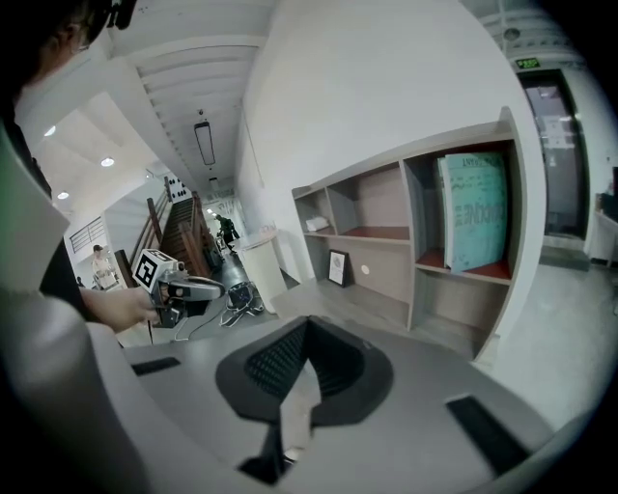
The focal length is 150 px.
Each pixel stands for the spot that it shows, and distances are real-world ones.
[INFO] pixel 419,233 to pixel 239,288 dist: 202.9 centimeters
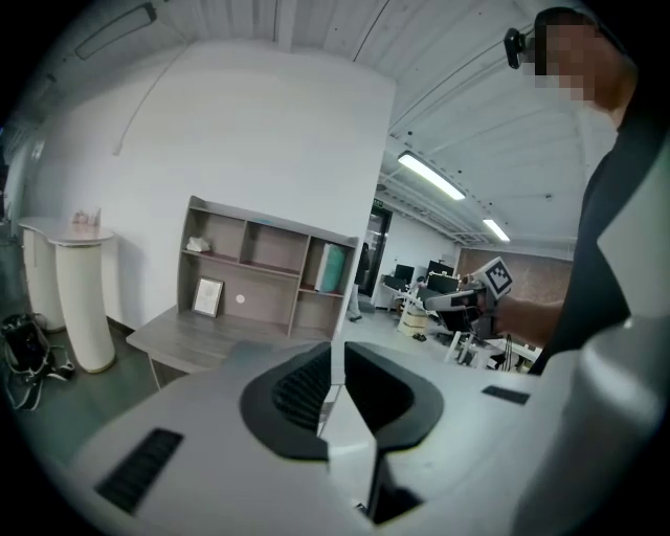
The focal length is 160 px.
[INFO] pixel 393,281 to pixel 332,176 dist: 312.2 centimeters
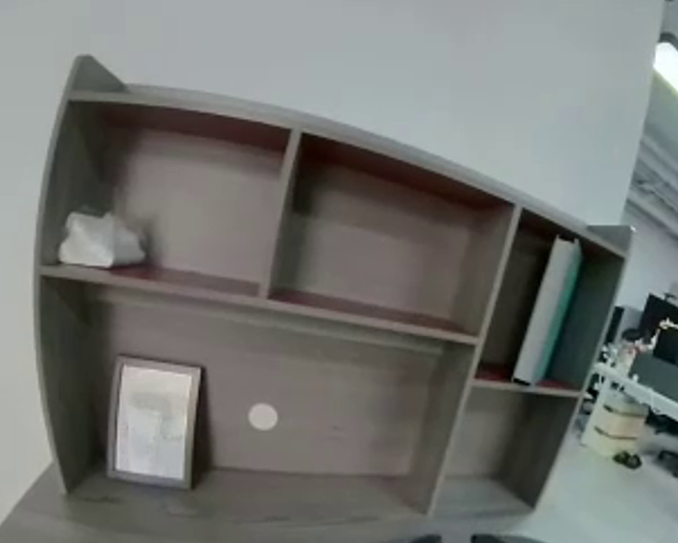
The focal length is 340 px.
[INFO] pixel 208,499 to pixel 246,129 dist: 54.4 centimeters
